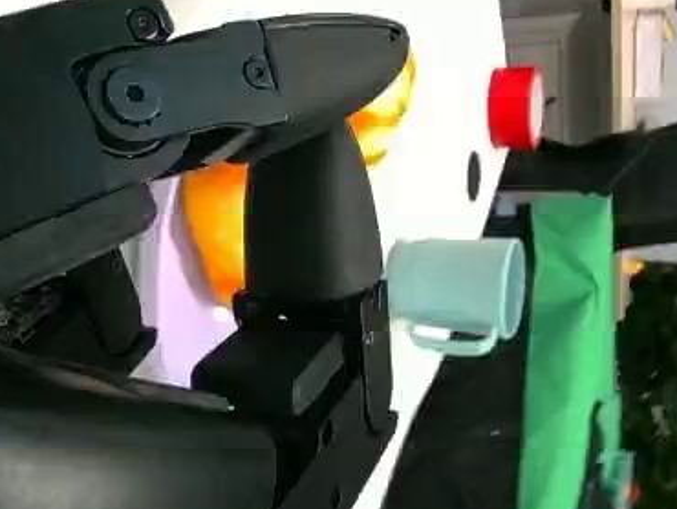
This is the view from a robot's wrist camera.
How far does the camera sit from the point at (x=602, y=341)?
117.9 centimetres

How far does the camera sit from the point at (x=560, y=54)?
217.1 centimetres

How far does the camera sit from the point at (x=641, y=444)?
418.0 centimetres

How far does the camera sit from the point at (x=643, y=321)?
410.1 centimetres

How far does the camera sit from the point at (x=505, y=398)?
99.2 centimetres

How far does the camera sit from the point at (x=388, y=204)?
59.5 centimetres

